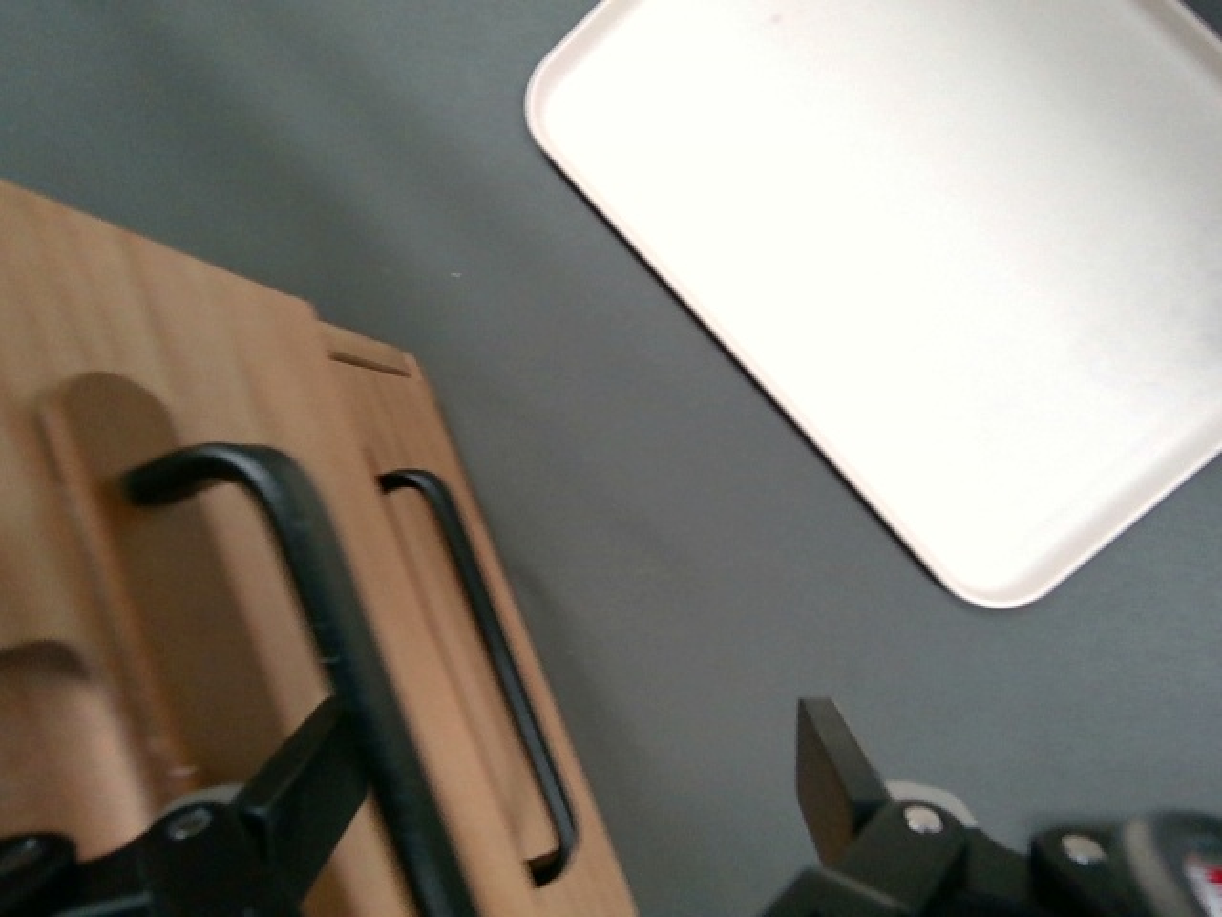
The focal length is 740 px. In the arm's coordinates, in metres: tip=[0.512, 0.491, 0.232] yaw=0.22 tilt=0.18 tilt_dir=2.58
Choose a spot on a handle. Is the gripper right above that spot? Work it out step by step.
Handle: at (417, 478)
Spot straight below the gripper: (665, 554)
Offset right in the picture ≈ -0.090 m
Offset up in the picture ≈ 0.048 m
Picture right, in the arm's axes = (cos(yaw), sin(yaw)) = (cos(0.22), sin(0.22)) = (0.976, 0.218)
Picture up, in the arm's axes = (-sin(yaw), cos(yaw)) = (-0.218, 0.976)
Move = offset right × picture right + offset up × picture up = -0.090 × (0.976, 0.218) + 0.048 × (-0.218, 0.976) = (-0.098, 0.027) m
New position = tip + move = (0.512, 0.491) + (-0.098, 0.027) = (0.414, 0.518) m
Length of the move = √((-0.098)² + 0.027²) = 0.102 m
Lined up (within 0.02 m)? 0.102 ≥ 0.02, so no
